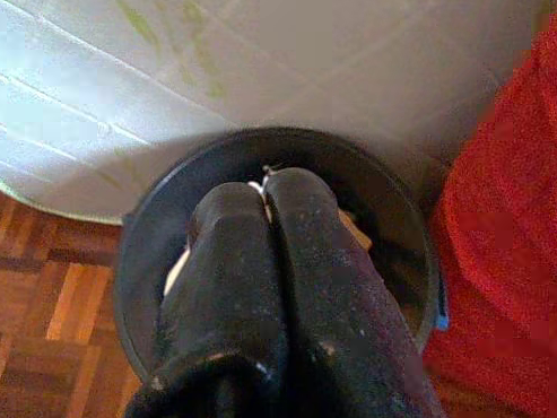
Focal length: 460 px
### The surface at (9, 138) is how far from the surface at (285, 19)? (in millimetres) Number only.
410

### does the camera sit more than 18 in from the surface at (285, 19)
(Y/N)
N.

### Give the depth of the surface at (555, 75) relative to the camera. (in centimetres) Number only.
22.9

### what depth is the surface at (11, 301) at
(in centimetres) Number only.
76.4

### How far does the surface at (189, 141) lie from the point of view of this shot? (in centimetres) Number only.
51.3

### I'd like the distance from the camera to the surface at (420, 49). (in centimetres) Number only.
34.7

